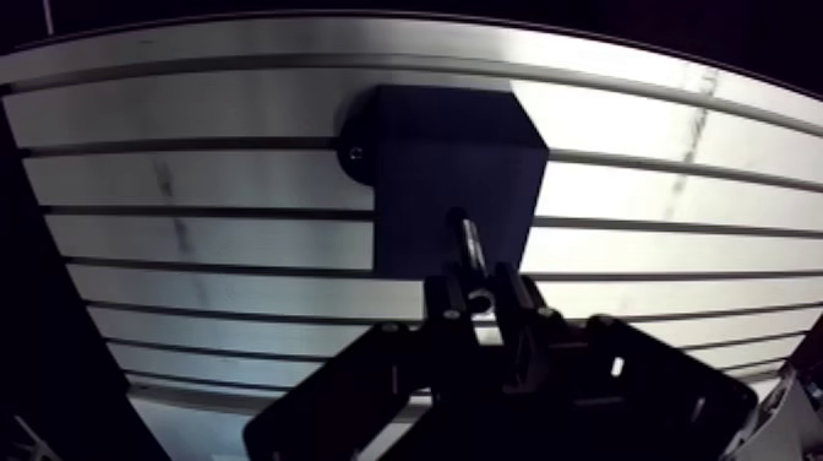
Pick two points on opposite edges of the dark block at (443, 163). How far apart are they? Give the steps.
Physical size ≈ 9.0 cm
Edge pixels: (443, 88), (443, 264)
Apparent size = 264 − 88 = 176 px
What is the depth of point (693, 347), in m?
0.391
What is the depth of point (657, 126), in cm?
25.6
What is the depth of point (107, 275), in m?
0.328
